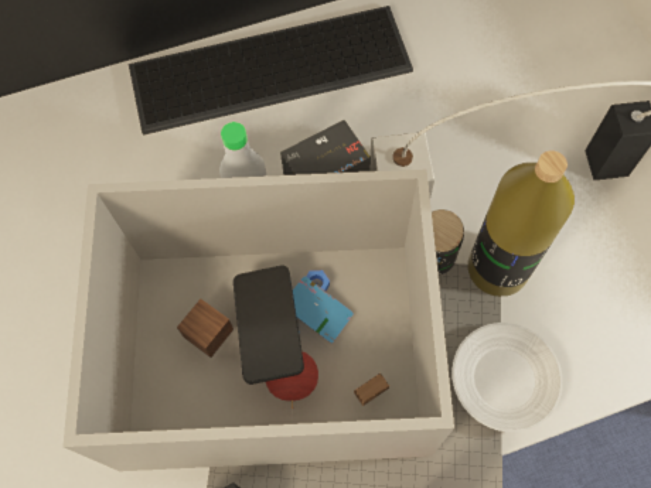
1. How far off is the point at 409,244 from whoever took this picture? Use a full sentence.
From the lens, the point at 409,244 is about 1.036 metres away.
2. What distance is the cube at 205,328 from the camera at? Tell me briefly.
The cube at 205,328 sits 1.022 metres from the camera.
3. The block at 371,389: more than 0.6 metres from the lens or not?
yes
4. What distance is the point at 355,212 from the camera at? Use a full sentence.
Looking through the camera, the point at 355,212 is about 0.995 metres away.
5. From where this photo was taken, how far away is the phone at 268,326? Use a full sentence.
The camera sees the phone at 268,326 at a depth of 1.005 metres.
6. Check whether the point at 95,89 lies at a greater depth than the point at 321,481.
yes
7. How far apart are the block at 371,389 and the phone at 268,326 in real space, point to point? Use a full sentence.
The actual distance between the block at 371,389 and the phone at 268,326 is close to 0.158 metres.
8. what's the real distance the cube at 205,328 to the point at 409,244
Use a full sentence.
distance from the cube at 205,328 to the point at 409,244 is roughly 0.291 metres
